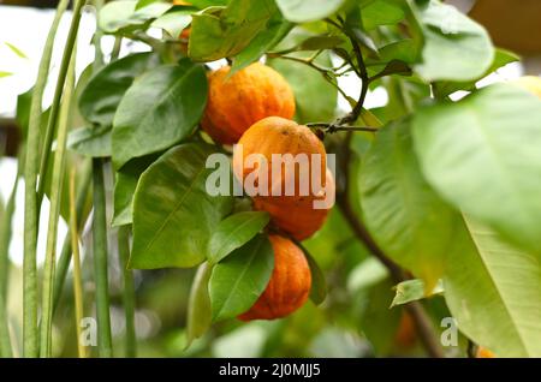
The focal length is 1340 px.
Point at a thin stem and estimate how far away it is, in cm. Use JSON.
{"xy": [54, 212], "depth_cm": 90.4}
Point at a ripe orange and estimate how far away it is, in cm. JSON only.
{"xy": [273, 154], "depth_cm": 89.4}
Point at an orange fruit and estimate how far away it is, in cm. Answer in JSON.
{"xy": [244, 101], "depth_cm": 97.2}
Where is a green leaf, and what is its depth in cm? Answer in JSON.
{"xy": [404, 206], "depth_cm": 75.8}
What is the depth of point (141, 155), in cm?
95.4
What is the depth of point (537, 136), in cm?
70.7
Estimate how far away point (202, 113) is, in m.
0.990
